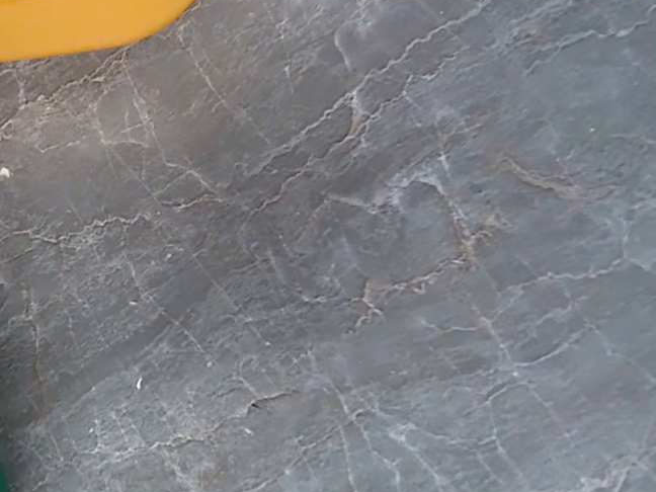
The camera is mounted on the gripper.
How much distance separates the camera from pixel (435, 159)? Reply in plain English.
From the lens, pixel (435, 159) is about 228 millimeters away.

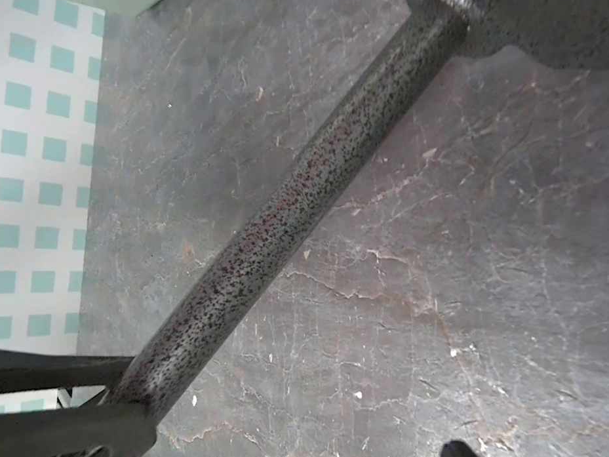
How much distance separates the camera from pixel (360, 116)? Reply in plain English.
From the lens, pixel (360, 116) is about 159 millimeters away.

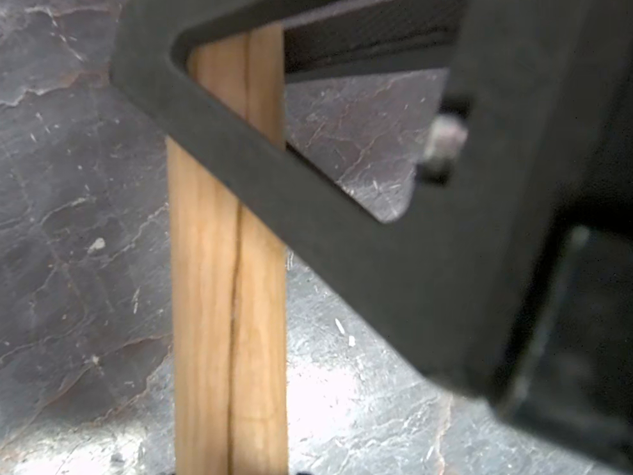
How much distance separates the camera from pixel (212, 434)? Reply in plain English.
From the lens, pixel (212, 434) is about 80 millimeters away.

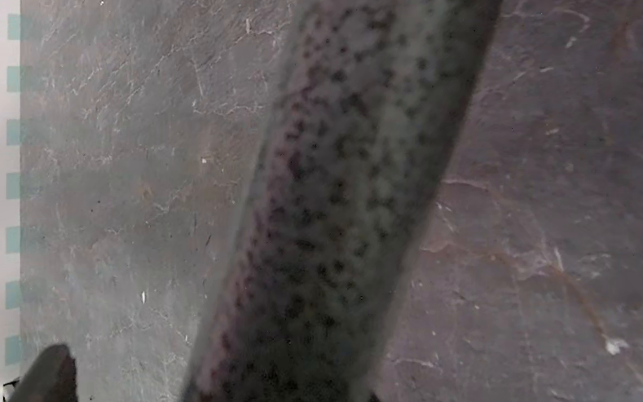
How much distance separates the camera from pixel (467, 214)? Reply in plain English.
From the lens, pixel (467, 214) is about 175 millimeters away.

